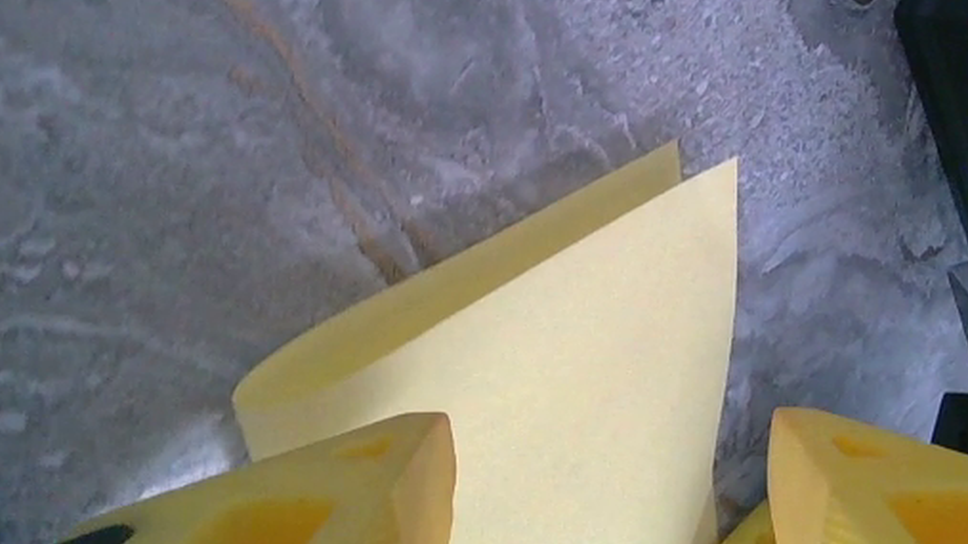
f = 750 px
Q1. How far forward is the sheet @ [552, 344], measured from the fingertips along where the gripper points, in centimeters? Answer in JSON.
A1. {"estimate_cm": 4.0}

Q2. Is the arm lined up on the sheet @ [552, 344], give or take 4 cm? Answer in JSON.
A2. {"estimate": true}

